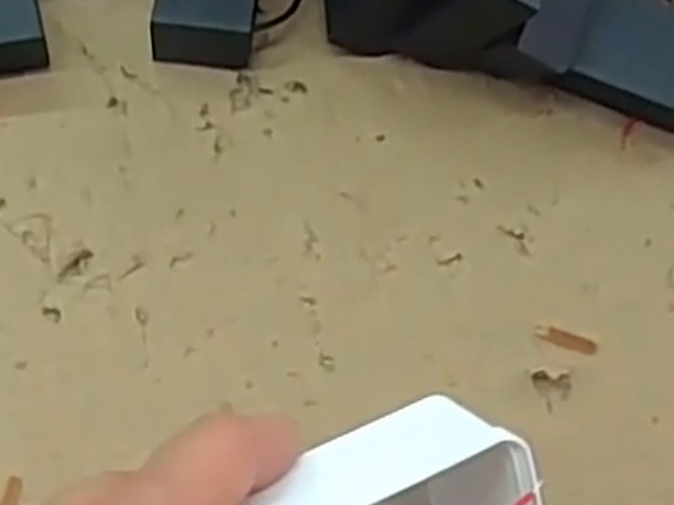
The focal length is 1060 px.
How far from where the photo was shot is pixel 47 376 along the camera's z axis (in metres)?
0.25

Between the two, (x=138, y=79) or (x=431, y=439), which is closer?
(x=431, y=439)

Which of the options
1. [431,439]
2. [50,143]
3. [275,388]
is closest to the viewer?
[431,439]

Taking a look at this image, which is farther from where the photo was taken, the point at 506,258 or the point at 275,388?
the point at 506,258

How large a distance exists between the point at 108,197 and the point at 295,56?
7.3 centimetres

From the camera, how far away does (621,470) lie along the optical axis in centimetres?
26.3

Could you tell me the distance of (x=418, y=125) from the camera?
306mm

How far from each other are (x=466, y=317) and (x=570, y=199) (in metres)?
0.05

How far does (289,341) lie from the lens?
0.875ft

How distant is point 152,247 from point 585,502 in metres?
0.12

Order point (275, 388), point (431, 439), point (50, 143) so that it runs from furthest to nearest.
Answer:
1. point (50, 143)
2. point (275, 388)
3. point (431, 439)

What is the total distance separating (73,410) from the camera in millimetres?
250

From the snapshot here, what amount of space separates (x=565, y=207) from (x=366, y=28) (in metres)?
0.08

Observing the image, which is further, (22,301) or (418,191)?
(418,191)

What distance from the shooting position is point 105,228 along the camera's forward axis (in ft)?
0.91

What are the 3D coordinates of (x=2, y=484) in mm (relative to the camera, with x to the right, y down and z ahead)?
(-77, 54, 237)

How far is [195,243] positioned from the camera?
27.7cm

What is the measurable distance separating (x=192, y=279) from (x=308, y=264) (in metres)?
0.03

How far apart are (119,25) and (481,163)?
0.11m

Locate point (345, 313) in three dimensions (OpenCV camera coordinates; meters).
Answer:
(0.002, 0.016, 0.273)

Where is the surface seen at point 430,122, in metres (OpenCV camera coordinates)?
(0.026, -0.037, 0.307)

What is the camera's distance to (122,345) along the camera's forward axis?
0.26 metres

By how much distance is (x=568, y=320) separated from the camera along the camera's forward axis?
11.04 inches
